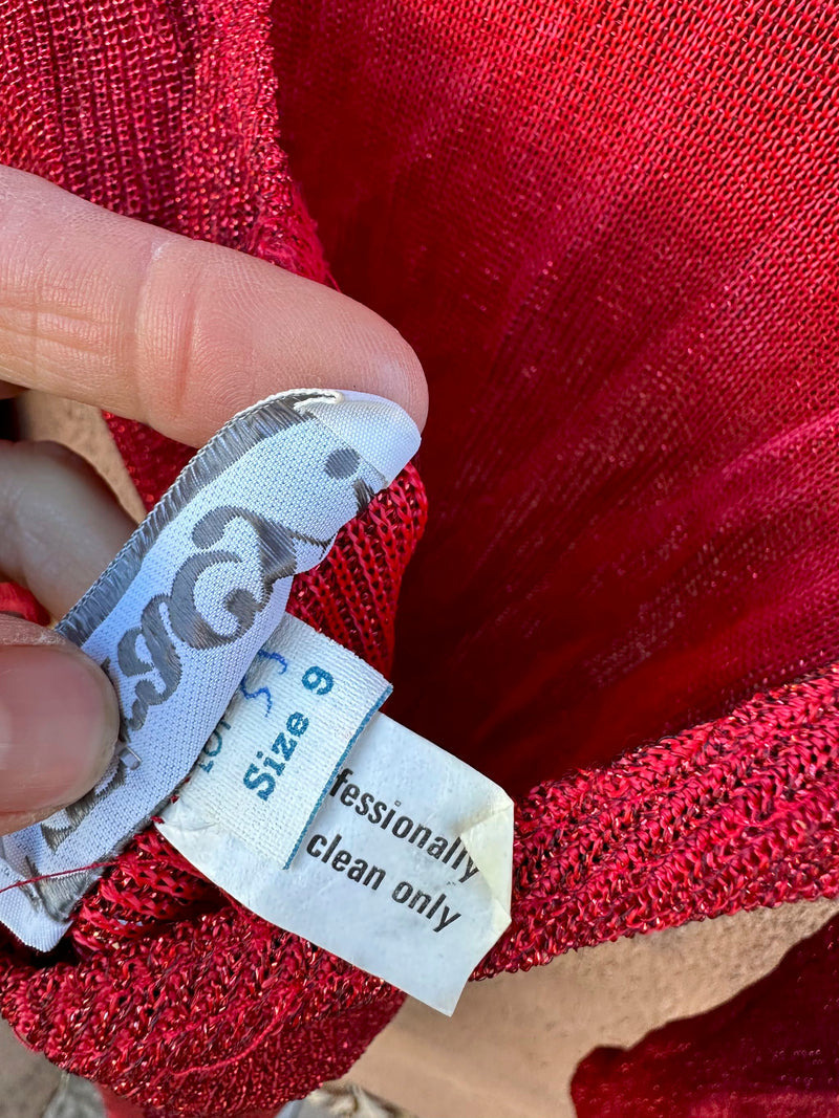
* **the white clothing tag near x=363, y=831–point x=136, y=353 distance (m):** 0.05
* **depth of the white clothing tag near x=363, y=831 (m):** 0.11
* **measured depth of point x=289, y=635 (m):** 0.11
* **dist point x=289, y=635 to point x=77, y=215 (m):** 0.04
* **point x=77, y=215 depth (from camera) (m):** 0.11
* **point x=399, y=890 depth from viewpoint (m):** 0.11
* **point x=136, y=353 distance from viewpoint (m):** 0.11
